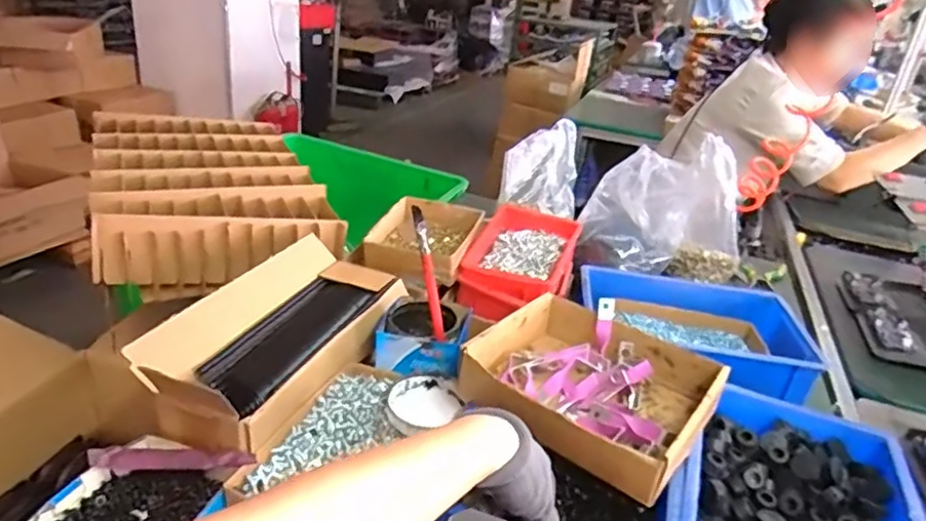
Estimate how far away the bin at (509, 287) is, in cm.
92.5
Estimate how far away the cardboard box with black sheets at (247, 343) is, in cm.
68.8
